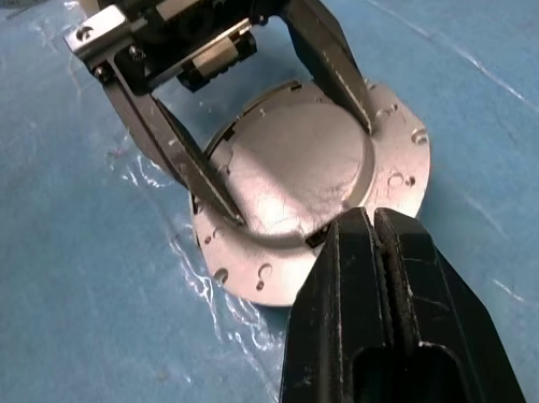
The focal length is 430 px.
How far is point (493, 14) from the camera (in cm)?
24.1
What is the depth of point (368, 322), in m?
0.06
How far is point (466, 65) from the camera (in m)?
0.23
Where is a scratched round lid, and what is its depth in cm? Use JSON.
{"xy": [297, 162], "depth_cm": 15.4}
